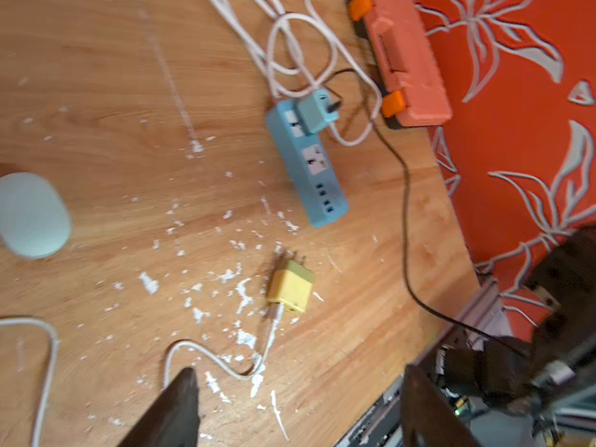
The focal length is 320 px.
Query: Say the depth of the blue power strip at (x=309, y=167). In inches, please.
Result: I'd say 16.2 in.
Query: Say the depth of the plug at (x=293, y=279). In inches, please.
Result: I'd say 14.0 in.
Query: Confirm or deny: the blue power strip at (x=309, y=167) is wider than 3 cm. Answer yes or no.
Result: yes
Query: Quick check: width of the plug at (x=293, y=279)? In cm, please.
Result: That'd be about 4.7 cm.
